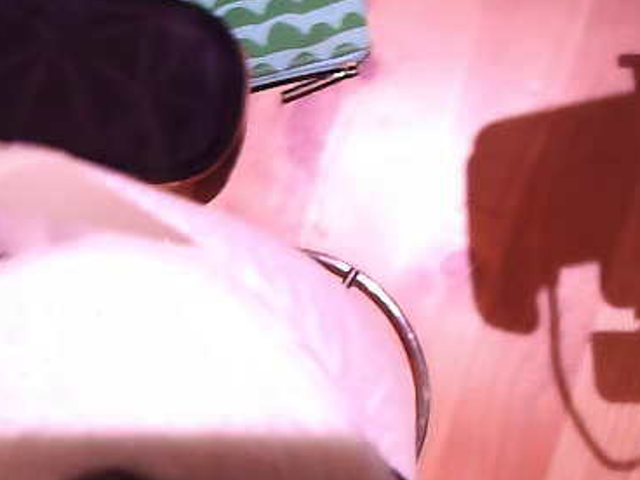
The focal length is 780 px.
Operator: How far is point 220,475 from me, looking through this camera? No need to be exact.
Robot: It's 0.09 m away.
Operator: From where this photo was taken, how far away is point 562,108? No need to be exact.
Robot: 0.38 m.
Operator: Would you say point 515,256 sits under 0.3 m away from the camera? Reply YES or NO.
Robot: NO
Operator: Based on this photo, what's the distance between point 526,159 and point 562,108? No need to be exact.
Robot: About 0.03 m, straight-line.
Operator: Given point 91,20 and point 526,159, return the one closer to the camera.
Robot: Going with point 91,20.
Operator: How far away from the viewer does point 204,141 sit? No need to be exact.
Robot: Somewhere near 0.33 m.
